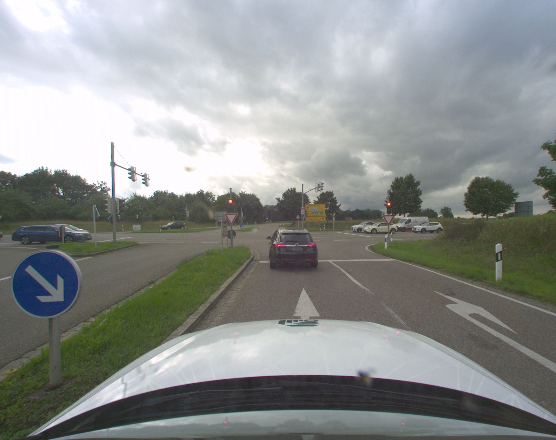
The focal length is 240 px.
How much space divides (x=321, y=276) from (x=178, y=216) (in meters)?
78.1

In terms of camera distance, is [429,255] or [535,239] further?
[429,255]

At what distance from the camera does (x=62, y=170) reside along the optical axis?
200ft

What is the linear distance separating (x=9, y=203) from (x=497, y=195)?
3563 inches

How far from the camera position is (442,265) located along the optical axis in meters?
8.44

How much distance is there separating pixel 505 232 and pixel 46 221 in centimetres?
6587

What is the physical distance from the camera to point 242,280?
708 cm

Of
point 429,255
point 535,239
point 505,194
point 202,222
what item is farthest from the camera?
point 202,222

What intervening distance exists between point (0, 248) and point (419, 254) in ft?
90.2

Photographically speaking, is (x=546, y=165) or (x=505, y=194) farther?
(x=505, y=194)

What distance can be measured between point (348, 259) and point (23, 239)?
24.9 metres

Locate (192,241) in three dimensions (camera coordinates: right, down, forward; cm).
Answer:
(-783, 194, 2317)

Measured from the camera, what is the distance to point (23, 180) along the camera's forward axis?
57107 millimetres

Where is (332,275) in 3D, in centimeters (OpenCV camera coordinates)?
(175, 174, 763)

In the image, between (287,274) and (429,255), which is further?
(429,255)

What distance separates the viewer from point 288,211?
69.1 metres

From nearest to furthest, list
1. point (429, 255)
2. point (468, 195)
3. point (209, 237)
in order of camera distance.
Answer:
point (429, 255)
point (209, 237)
point (468, 195)

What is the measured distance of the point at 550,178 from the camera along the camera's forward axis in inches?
544

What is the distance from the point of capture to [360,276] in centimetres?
732

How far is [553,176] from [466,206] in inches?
1769

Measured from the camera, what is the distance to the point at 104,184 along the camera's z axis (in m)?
67.6

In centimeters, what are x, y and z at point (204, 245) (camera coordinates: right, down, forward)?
(-546, 194, 1897)

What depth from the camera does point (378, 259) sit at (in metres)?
10.9
